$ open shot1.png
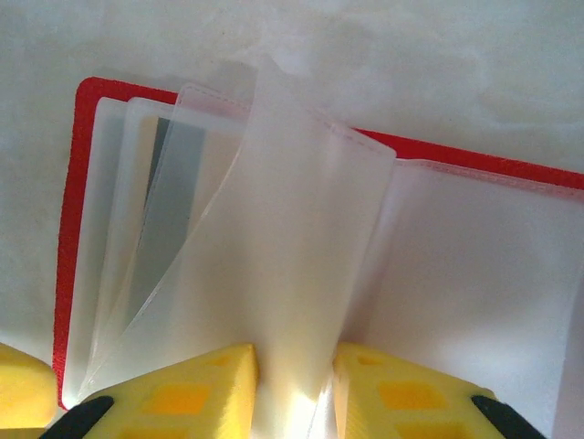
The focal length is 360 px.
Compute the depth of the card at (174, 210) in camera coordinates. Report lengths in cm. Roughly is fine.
9

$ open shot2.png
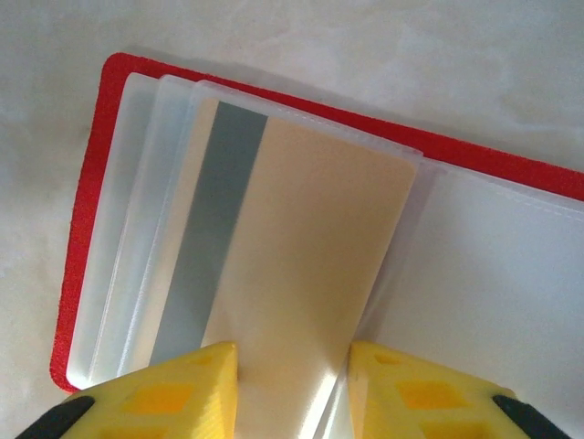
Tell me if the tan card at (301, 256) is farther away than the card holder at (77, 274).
Nope

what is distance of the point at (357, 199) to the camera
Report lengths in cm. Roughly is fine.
8

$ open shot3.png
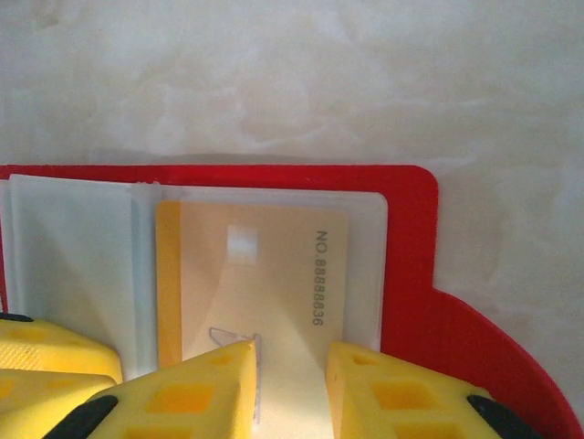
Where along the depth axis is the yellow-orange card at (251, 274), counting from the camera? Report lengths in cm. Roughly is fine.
10

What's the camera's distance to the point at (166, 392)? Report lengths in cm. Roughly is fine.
7

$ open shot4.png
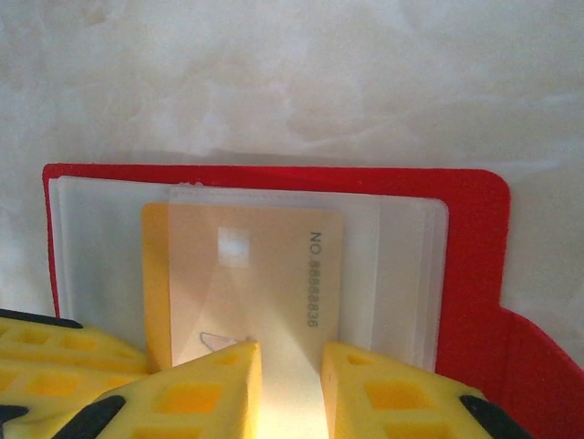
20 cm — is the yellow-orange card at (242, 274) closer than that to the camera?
Yep

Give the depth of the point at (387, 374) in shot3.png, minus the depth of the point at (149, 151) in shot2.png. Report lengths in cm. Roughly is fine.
-2

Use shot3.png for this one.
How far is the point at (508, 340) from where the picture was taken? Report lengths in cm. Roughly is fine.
8

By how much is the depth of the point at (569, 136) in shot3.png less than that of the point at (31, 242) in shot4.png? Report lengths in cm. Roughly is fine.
9

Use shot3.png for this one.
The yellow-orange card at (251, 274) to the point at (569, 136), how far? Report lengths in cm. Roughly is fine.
8

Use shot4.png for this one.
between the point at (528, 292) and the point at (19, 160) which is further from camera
point at (19, 160)

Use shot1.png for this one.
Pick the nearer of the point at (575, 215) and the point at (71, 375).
point at (575, 215)

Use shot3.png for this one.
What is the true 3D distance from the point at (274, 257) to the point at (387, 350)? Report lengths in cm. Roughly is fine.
4

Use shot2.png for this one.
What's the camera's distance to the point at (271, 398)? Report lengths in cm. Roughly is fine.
9

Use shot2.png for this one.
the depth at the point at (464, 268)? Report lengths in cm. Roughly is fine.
8

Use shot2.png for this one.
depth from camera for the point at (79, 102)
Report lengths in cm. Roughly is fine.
11

